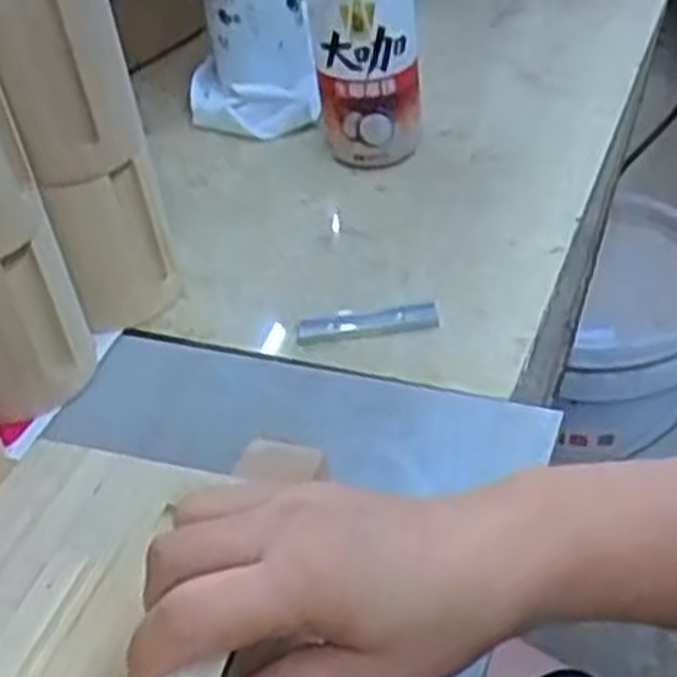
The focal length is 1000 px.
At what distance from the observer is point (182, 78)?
31.73 inches

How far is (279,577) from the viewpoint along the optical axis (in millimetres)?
278

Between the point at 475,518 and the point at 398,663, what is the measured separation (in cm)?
4.7

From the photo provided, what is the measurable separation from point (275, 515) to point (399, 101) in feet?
1.39

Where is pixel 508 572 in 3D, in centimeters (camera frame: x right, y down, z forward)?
(4.9, 6.7, 28.1)

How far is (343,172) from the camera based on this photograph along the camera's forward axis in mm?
684

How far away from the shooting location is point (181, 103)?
77.6cm

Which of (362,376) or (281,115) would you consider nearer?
(362,376)

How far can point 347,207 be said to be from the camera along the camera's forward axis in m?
0.65

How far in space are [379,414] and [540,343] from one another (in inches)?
4.36

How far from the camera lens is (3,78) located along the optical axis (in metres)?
0.48

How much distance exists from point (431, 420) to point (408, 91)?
0.835 feet

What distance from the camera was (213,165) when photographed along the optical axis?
28.13 inches

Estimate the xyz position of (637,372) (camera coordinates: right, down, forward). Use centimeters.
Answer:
(30.5, 3.5, 99.9)

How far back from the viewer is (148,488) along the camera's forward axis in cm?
45.2

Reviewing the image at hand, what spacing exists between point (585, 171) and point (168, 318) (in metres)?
0.29

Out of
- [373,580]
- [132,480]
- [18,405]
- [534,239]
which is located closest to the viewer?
[373,580]

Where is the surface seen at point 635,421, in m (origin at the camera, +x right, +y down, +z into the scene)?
(0.318, 0.089, 1.046)

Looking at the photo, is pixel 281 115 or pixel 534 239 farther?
pixel 281 115

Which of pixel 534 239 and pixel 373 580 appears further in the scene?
pixel 534 239

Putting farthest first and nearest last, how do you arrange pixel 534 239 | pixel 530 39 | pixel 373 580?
1. pixel 530 39
2. pixel 534 239
3. pixel 373 580

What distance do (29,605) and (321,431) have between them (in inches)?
6.60

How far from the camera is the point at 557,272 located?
1.925 feet
